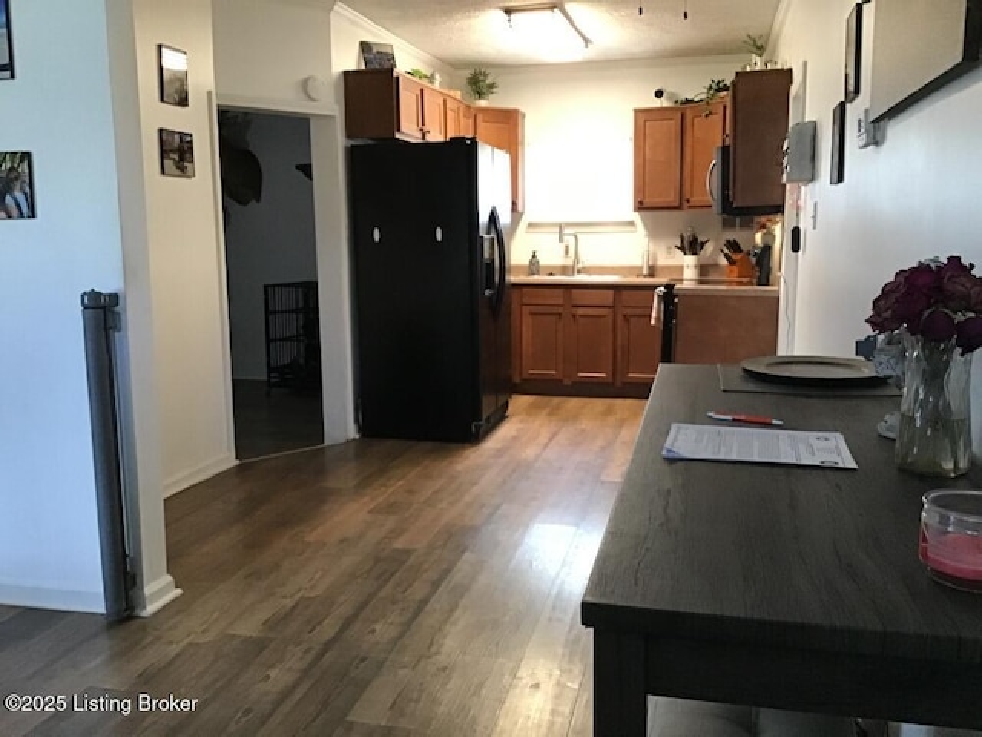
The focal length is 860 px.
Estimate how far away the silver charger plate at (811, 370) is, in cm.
195.9
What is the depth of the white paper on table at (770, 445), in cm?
135.9
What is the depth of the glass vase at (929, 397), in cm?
119.9
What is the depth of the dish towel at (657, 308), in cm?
519.5
